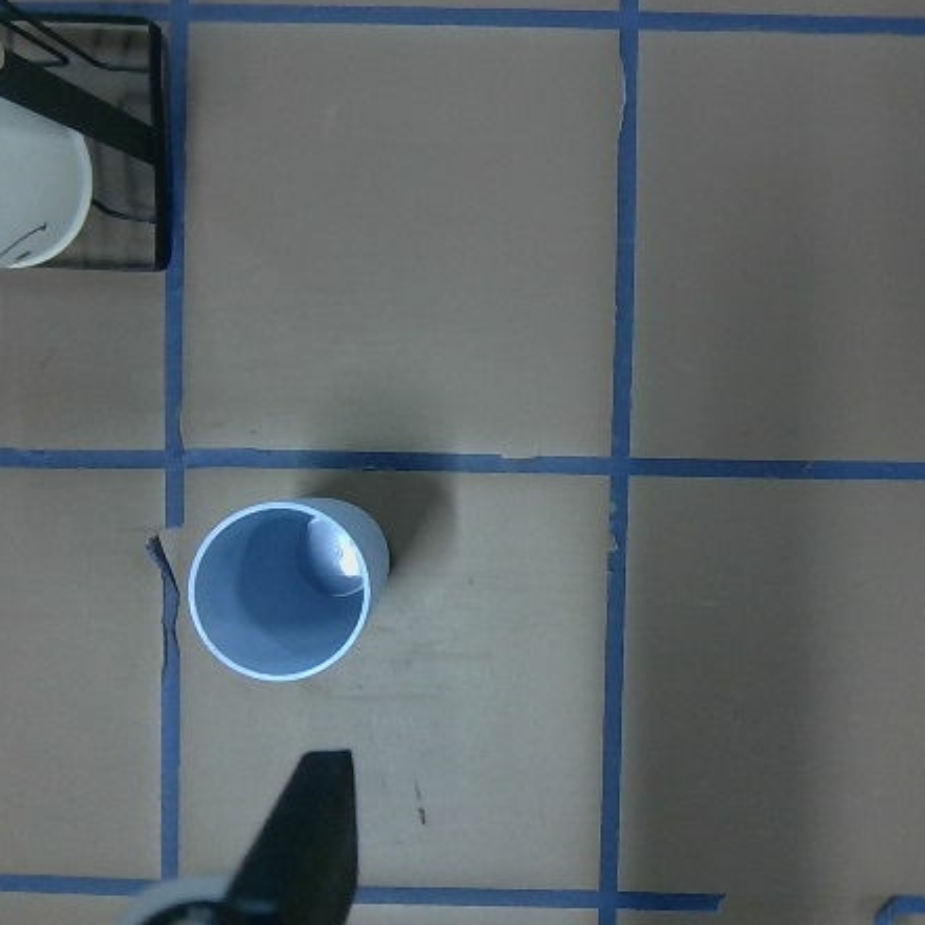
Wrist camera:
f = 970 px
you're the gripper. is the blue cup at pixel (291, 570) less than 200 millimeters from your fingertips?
No
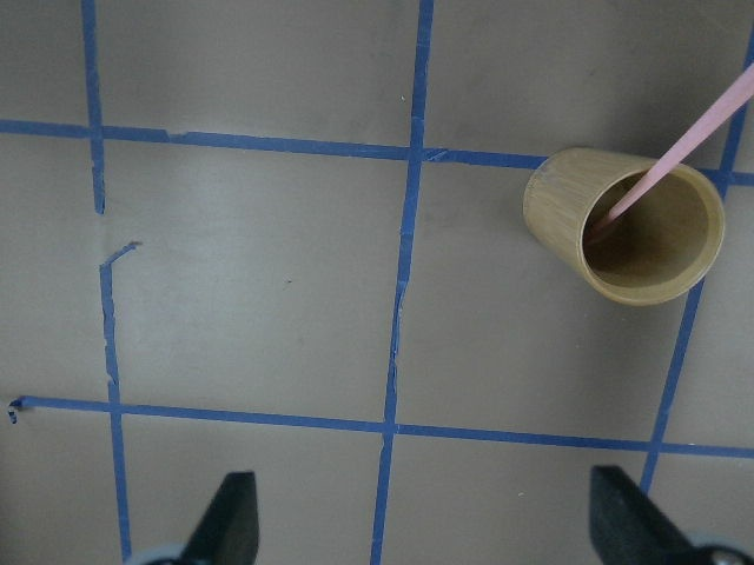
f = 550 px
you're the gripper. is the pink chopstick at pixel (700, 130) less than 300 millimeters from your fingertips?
Yes
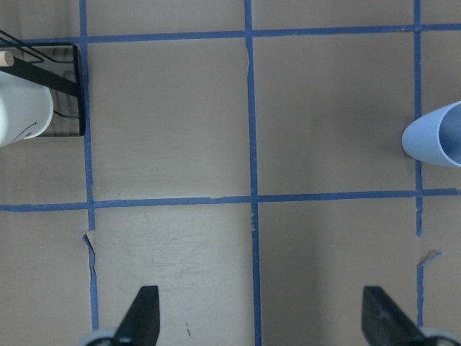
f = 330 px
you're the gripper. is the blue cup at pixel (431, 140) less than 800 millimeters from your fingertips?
Yes
